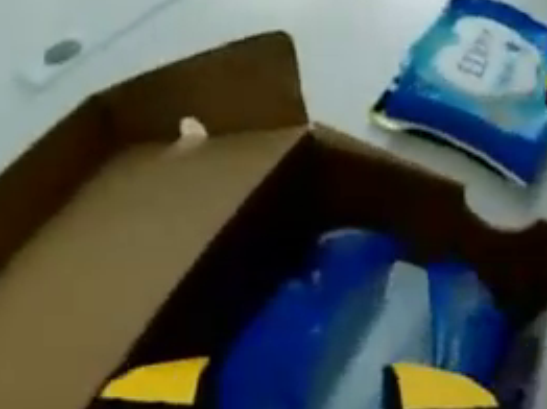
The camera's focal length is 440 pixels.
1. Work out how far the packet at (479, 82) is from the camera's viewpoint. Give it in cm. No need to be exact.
25 centimetres
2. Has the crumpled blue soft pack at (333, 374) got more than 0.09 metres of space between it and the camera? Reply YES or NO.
YES
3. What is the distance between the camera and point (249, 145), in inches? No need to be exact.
7 inches
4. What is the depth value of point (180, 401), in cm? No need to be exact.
8 centimetres
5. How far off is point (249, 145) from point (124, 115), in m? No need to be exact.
0.11 metres
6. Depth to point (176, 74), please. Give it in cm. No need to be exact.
20 centimetres
